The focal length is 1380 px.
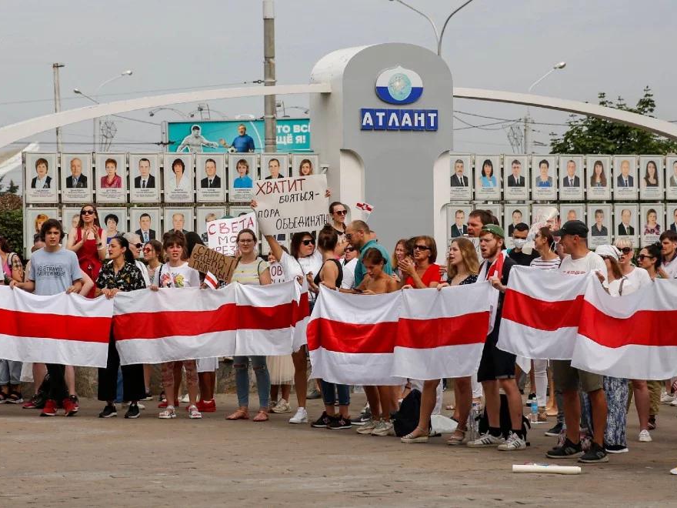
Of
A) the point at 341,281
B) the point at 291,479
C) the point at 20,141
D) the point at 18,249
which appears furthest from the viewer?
the point at 18,249

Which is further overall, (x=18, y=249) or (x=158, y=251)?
(x=18, y=249)

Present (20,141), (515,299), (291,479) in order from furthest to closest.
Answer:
1. (20,141)
2. (515,299)
3. (291,479)

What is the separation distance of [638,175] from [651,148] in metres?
19.9

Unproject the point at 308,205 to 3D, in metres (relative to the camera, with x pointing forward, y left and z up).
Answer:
(14.92, 0.33, 0.53)

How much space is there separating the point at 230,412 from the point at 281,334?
4.40 ft

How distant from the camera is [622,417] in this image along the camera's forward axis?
459 inches

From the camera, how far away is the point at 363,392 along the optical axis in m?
17.6

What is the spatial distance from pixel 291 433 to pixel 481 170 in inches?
628

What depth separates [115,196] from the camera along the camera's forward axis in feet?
82.2

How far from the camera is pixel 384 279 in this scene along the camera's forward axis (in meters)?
13.1

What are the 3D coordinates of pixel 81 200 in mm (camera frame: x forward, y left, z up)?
(24795, 4606, 960)

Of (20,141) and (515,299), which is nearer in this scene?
(515,299)

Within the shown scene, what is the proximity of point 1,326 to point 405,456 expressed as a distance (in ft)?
18.4

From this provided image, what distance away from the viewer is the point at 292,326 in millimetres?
14209

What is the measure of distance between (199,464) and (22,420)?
13.4 feet

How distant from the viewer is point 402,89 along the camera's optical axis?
2621cm

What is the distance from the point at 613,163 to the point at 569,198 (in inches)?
49.2

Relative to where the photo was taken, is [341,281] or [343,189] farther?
[343,189]

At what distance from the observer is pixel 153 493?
885cm

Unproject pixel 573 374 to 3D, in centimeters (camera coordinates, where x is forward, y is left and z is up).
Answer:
(1091, -185, -95)

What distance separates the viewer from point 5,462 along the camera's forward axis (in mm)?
10490

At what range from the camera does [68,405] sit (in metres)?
14.5
